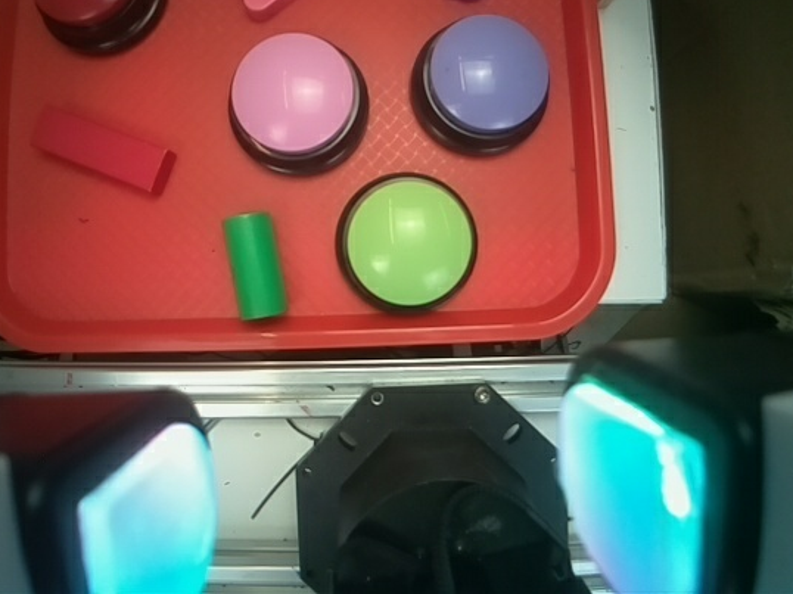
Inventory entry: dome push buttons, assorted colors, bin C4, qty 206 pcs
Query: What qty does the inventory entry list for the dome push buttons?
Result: The entry lists 206 pcs.
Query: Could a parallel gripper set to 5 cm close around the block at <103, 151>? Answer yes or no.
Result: Yes.
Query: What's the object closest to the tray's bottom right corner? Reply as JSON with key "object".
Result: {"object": "round green dome button with a black base"}
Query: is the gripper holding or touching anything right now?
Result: No, the gripper is empty and isn't touching anything.
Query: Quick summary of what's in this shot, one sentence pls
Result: A wrist camera looks down on a red tray of colored dome buttons and small blocks, with two blurry gripper fingers in the foreground at the bottom.
